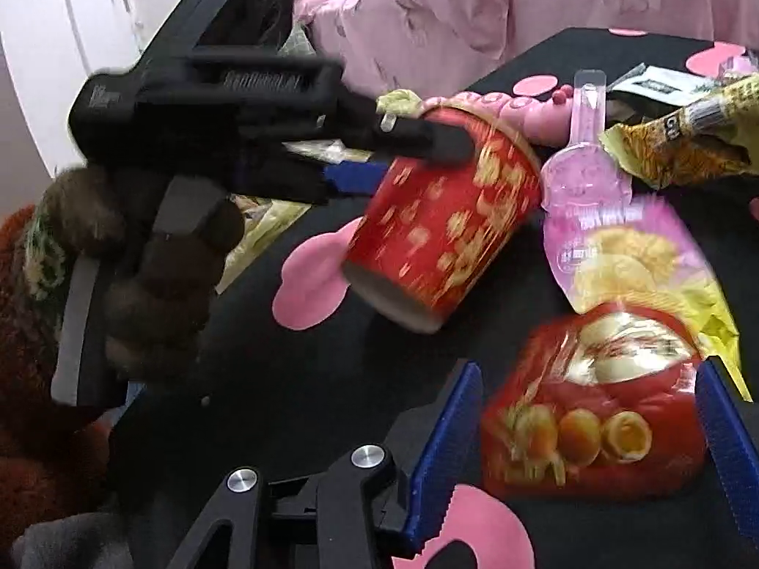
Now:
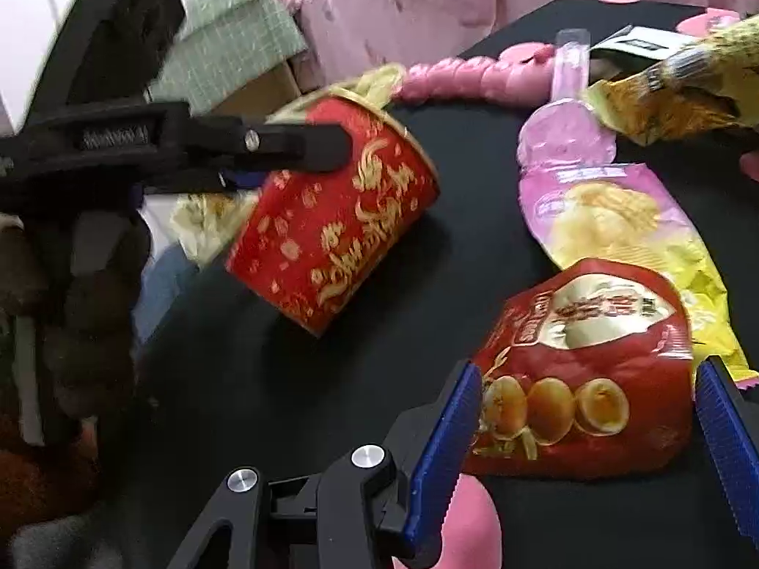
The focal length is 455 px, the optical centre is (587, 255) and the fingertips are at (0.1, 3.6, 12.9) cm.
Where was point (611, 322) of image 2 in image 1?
[635, 361]
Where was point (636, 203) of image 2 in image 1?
[653, 248]
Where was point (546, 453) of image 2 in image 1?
[574, 478]
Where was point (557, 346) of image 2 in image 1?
[586, 381]
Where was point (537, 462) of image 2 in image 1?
[565, 486]
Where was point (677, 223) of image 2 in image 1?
[692, 267]
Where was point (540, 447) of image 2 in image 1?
[569, 472]
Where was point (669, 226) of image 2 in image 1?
[685, 270]
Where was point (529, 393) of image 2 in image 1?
[560, 422]
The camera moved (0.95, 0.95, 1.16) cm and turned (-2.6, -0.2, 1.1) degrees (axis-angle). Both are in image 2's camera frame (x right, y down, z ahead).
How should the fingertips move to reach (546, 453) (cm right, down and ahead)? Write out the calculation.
In image 1: (574, 478)
Lens distortion: significant, but it mostly cancels in the depth
Corrected for the turn = (574, 478) rotated by (2.6, 0.2, -1.1) degrees = (580, 453)
Disparity in x = 580 - 546 = 34 px
Pixels from centre = 580 - 587 = -7 px
Depth = (focal length * move right - pixels from centre * move ahead) / disparity = (455 * 0.95 - (-7) * 1.16) / 34 = (432.25 - (-8.12)) / 34 = 440.37 / 34 = 13.0 cm
Right of the camera ~ -1.2 cm
Down from the camera ~ 6.0 cm
Offset = (right, down, depth) - fingertips = (-1.2, 6.0, 13.0) - (0.1, 3.6, 12.9) = (-1.3, 2.4, 0.1) cm
Is that point where the fingertips would close? no
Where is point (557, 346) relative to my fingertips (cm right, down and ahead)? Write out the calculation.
In image 1: (586, 381)
Lens distortion: small
Corrected for the turn = (586, 381) rotated by (2.6, 0.2, -1.1) degrees = (590, 359)
Disparity in x = 590 - 557 = 33 px
Pixels from centre = 590 - 587 = 3 px
Depth = (focal length * move right - pixels from centre * move ahead) / disparity = (455 * 0.95 - 3 * 1.16) / 33 = (432.25 - 3.48) / 33 = 428.77 / 33 = 13.0 cm
Right of the camera = (x - centre x) * depth / focal length = (557 - 587) * 13.0 / 455 = -0.9 cm
Down from the camera = (y - centre y) * depth / focal length = (346 - 255) * 13.0 / 455 = 2.6 cm
Offset = (right, down, depth) - fingertips = (-0.9, 2.6, 13.0) - (0.1, 3.6, 12.9) = (-1.0, -1.0, 0.1) cm
Is that point where the fingertips would close? yes
